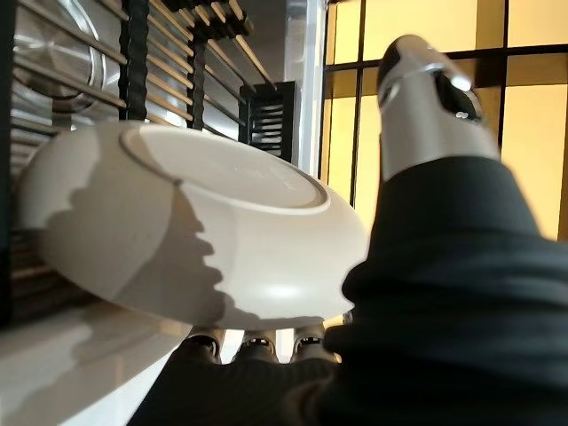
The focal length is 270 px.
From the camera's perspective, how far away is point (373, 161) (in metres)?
0.534

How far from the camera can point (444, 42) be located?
49.2 cm

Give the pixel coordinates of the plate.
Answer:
[196,231]
